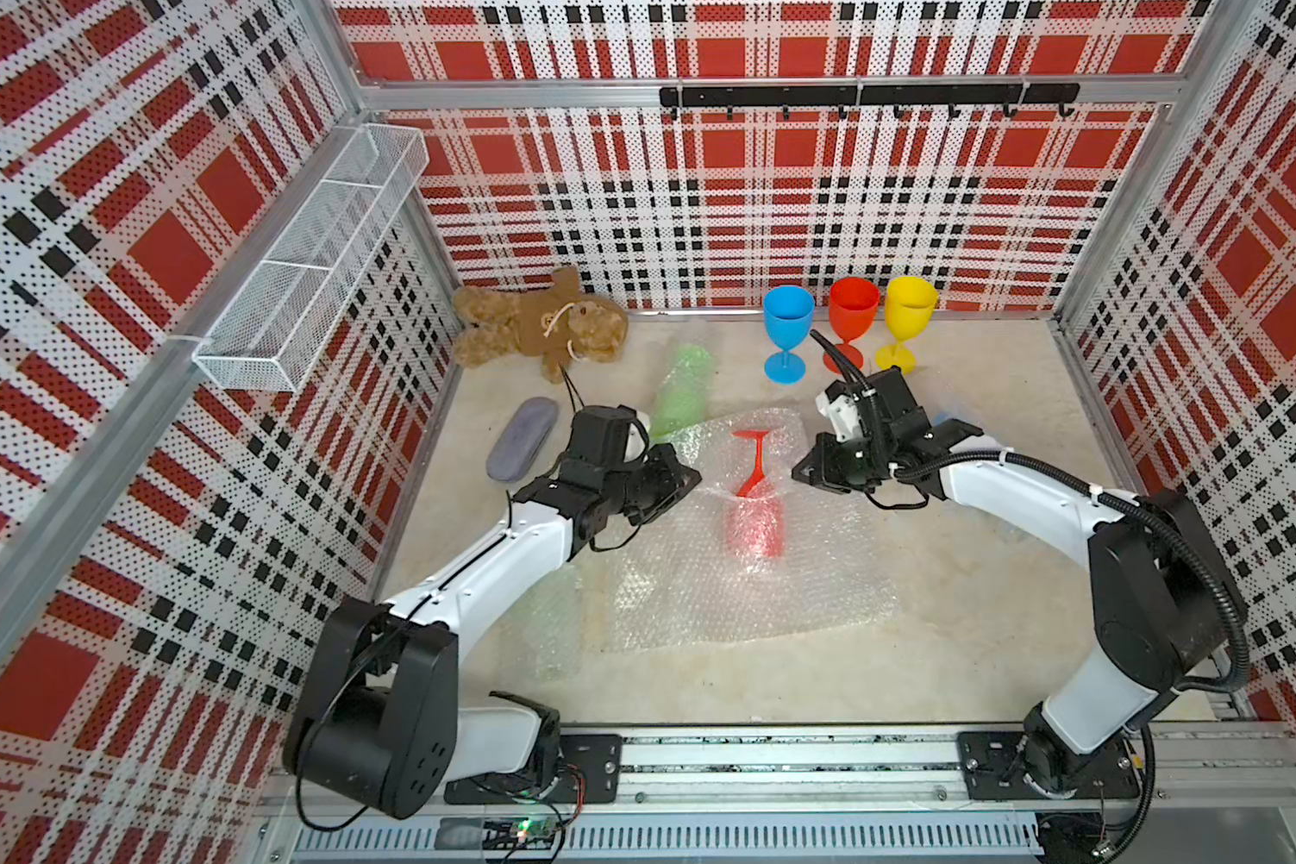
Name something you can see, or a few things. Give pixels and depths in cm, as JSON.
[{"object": "blue wine glass", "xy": [785, 367], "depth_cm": 114.6}, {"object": "wrapped pale green glass", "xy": [551, 618], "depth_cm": 78.7}]
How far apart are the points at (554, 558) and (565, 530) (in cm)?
2.7
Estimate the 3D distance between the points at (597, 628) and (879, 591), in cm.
38.8
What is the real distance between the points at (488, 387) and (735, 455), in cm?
50.7
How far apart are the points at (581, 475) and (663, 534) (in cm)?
25.8
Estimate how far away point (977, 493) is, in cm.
61.0
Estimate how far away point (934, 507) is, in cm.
73.2
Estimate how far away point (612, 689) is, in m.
0.81
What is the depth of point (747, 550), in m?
0.82
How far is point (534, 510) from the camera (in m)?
0.60
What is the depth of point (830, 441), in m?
0.80
